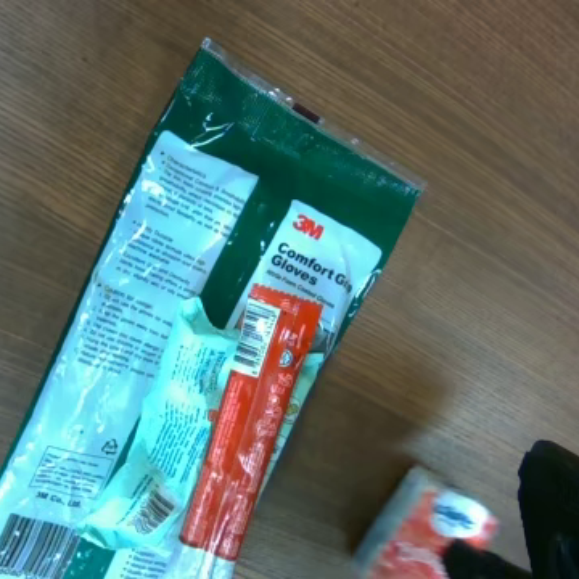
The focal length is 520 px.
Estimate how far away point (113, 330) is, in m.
0.244
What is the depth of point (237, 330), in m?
0.262
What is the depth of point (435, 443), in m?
0.319
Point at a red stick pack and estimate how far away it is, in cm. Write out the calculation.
Position in the image: (282, 316)
Edge pixels: (203, 548), (288, 295)
Apparent span = sqrt((288 - 203)^2 + (548 - 295)^2) = 267 px
Real span: about 11.9 cm
Distance from the camera = focal length * real span / apparent span = 520 * 11.9 / 267 = 23.2 cm
